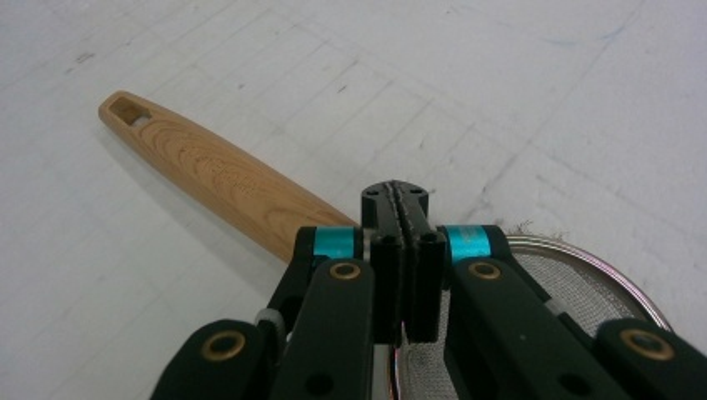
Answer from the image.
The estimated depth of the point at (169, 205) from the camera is 0.13 metres.
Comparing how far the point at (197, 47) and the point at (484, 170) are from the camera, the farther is the point at (197, 47).
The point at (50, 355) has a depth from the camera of 0.11 metres.
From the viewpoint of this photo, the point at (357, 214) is 0.12 metres away.
